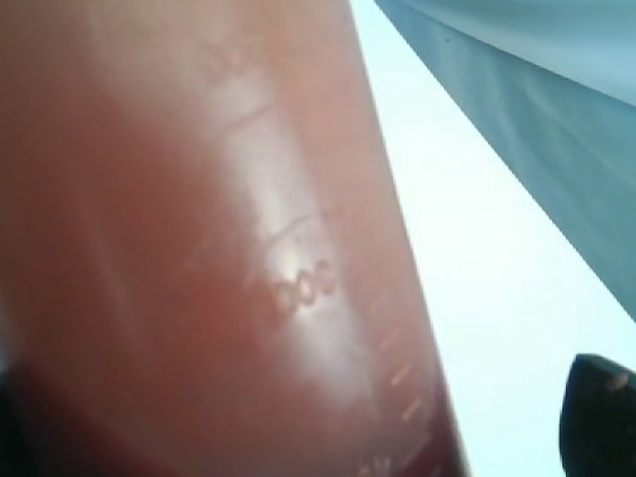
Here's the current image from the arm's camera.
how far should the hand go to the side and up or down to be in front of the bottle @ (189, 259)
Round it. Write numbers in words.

Left one inch, up two inches

